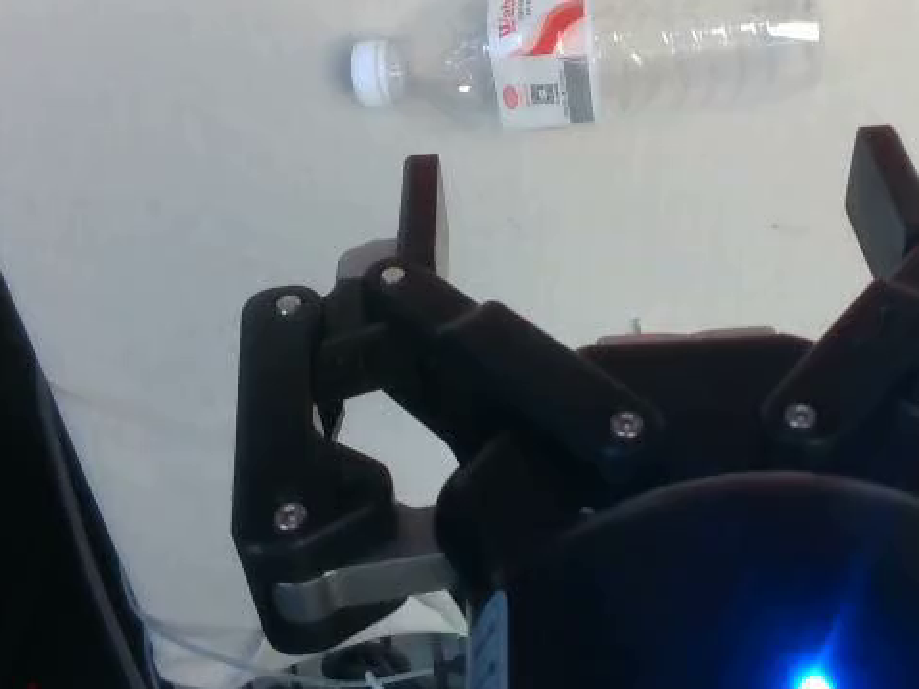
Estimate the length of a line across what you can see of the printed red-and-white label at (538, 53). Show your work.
True size ≈ 4.7 cm
Opposite edges: (489, 56), (589, 51)
Apparent size = √((589 - 489)² + (56 - 51)²) = 100 px
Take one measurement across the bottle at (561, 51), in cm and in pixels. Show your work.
True size ≈ 22.4 cm
Opposite edges: (351, 78), (818, 19)
Apparent size = √((818 - 351)² + (78 - 19)²) = 471 px
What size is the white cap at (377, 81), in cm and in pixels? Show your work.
True size ≈ 3.2 cm
Opposite edges: (377, 39), (377, 106)
Apparent size = 106 - 39 = 67 px
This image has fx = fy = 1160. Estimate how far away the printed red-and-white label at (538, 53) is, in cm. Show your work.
Depth = focal length · true size / apparent size = 1160 · 4.7 / 100 = 54.5 cm
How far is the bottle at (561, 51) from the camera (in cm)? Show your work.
Depth = focal length · true size / apparent size = 1160 · 22.4 / 471 = 55.2 cm
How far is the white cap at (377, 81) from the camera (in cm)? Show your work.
Depth = focal length · true size / apparent size = 1160 · 3.2 / 67 = 55.4 cm
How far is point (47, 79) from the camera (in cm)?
61.2
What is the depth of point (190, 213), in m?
0.665
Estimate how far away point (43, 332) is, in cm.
72.1
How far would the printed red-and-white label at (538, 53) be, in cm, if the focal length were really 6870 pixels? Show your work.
Depth = focal length · true size / apparent size = 6870 · 4.7 / 100 = 322.9 cm
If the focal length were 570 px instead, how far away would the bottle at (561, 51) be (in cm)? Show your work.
Depth = focal length · true size / apparent size = 570 · 22.4 / 471 = 27.1 cm
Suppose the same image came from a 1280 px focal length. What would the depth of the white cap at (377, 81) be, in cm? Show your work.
Depth = focal length · true size / apparent size = 1280 · 3.2 / 67 = 61.1 cm
